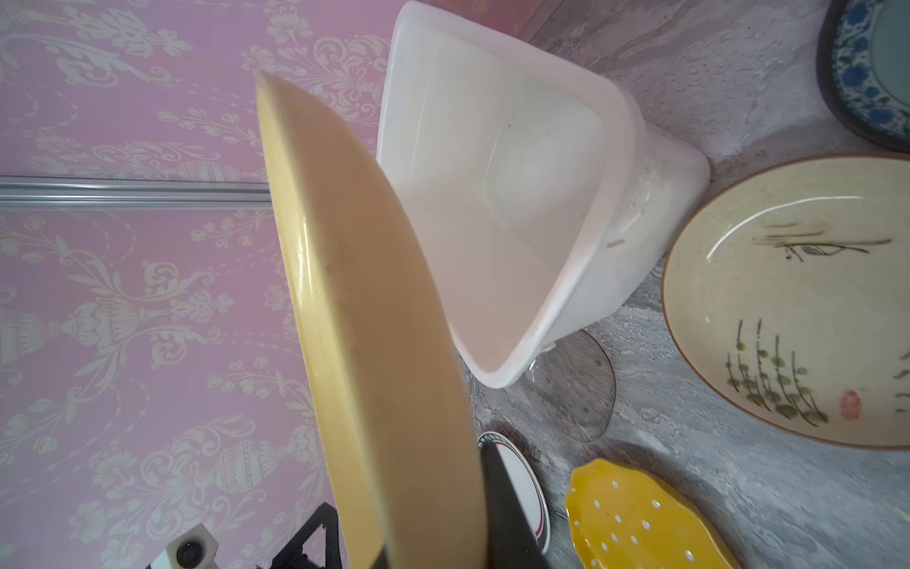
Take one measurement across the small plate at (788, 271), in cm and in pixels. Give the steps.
Physical size: about 17.6 cm
Opposite edges: (786, 164), (786, 429)
Size in the image = 429 - 164 = 265 px
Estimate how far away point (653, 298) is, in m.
0.327
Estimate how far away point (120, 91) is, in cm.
40.2
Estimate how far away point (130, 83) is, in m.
0.396
